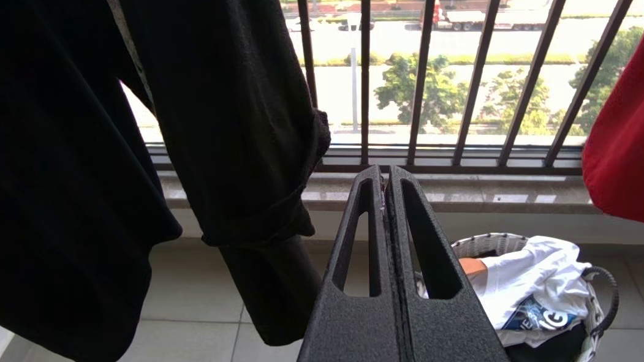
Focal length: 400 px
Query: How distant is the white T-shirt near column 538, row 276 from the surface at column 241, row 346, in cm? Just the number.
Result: 85.0
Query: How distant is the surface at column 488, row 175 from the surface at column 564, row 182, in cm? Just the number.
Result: 22.3
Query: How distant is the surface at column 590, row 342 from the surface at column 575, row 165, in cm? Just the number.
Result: 53.4
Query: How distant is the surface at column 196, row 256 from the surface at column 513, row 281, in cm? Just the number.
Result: 102.6
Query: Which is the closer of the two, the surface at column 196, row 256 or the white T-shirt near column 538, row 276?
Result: white T-shirt near column 538, row 276
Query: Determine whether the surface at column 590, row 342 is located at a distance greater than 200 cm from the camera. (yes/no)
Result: no
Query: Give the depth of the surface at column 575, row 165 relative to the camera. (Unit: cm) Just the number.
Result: 108.4
